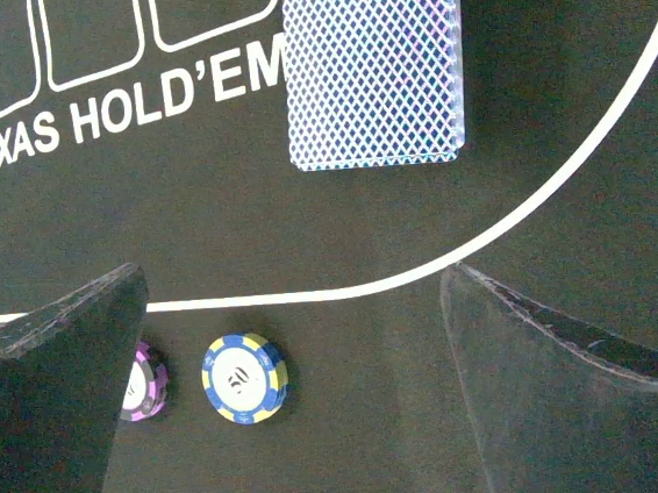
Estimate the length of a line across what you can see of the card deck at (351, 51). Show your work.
True size ≈ 6.7 cm
Opposite edges: (284, 54), (461, 47)
Size in pixels = sqrt((461 - 284)^2 + (54 - 47)^2) = 177 px
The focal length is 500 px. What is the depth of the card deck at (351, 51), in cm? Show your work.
Depth = focal length * true size / size in pixels = 500 * 6.7 / 177 = 18.9 cm
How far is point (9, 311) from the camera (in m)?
0.306
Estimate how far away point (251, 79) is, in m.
0.226
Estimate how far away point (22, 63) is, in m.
0.295
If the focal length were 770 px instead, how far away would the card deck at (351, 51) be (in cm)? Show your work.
Depth = focal length * true size / size in pixels = 770 * 6.7 / 177 = 29.1 cm
